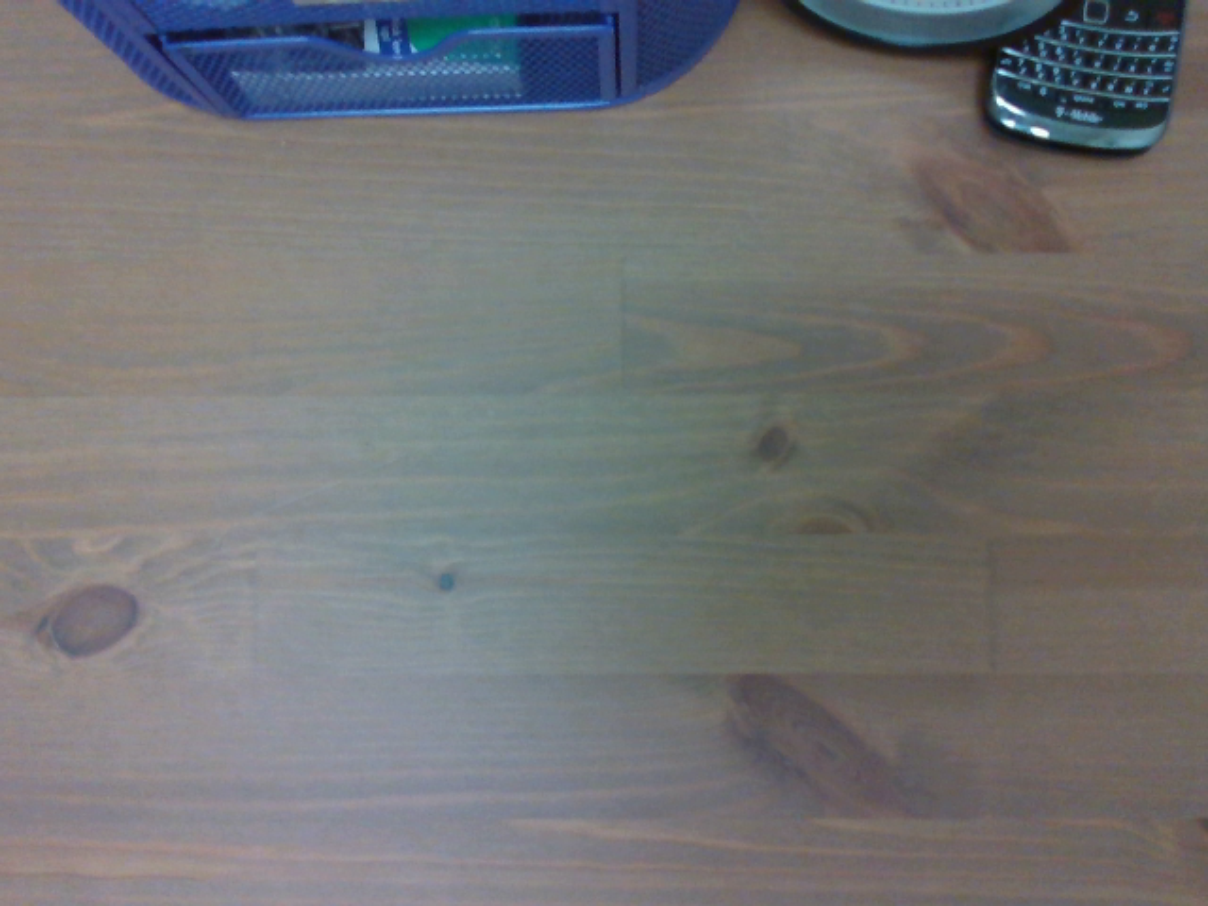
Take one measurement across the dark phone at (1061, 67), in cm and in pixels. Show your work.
Actual size ≈ 5.1 cm
Endpoints: (993, 61), (1175, 79)
Apparent size = √((1175 - 993)² + (79 - 61)²) = 183 px
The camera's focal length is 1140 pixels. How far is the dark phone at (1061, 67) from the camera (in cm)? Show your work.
Depth = focal length · actual size / apparent size = 1140 · 5.1 / 183 = 31.8 cm
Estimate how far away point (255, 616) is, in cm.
33.0
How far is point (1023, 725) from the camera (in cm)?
32.4
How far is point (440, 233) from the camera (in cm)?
34.0
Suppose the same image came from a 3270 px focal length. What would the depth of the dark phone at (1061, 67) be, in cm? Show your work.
Depth = focal length · actual size / apparent size = 3270 · 5.1 / 183 = 91.1 cm
